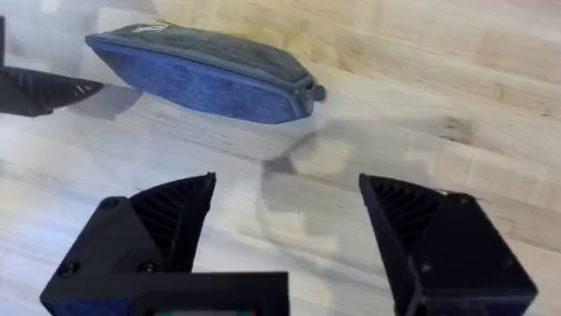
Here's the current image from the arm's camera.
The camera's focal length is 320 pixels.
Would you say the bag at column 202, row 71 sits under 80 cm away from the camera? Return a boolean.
true

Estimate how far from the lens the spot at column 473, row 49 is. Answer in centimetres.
37.2 cm

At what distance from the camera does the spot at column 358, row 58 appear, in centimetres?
38.2 cm

